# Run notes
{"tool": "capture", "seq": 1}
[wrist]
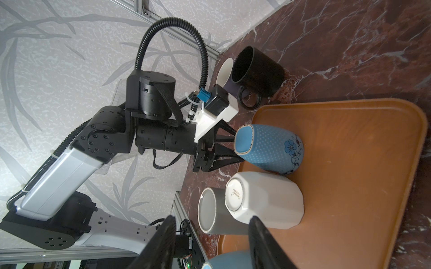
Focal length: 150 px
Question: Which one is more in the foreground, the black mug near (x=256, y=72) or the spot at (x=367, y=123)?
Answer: The spot at (x=367, y=123).

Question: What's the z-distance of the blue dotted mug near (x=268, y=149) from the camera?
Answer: Approximately 24.5 centimeters.

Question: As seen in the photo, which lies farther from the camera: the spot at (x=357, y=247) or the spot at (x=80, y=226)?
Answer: The spot at (x=80, y=226).

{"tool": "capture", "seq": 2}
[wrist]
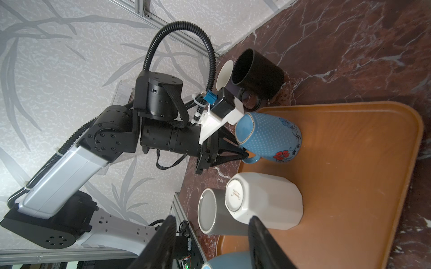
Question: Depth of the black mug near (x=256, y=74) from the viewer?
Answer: Approximately 33.3 centimeters.

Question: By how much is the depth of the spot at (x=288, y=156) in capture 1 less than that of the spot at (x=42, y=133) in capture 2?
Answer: 33.0 centimeters.

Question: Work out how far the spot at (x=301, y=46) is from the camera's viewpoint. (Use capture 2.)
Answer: Approximately 33.8 centimeters.

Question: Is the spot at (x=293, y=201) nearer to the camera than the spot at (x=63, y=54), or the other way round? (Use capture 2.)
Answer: The spot at (x=293, y=201).

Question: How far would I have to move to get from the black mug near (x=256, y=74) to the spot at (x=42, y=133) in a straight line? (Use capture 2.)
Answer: Approximately 80.2 centimeters.

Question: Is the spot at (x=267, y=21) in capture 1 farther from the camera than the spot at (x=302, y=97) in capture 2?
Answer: Yes.

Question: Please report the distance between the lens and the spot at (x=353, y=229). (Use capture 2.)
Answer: Approximately 19.1 centimeters.

